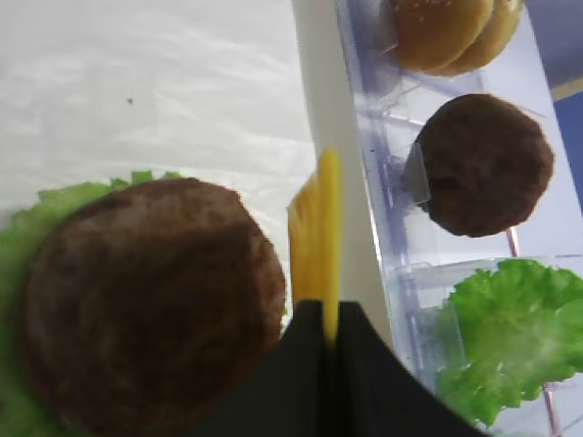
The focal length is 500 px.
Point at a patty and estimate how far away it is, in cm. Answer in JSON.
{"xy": [155, 295], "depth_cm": 16.1}
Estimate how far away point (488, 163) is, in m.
0.301
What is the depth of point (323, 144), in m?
0.297
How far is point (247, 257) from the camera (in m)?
0.191
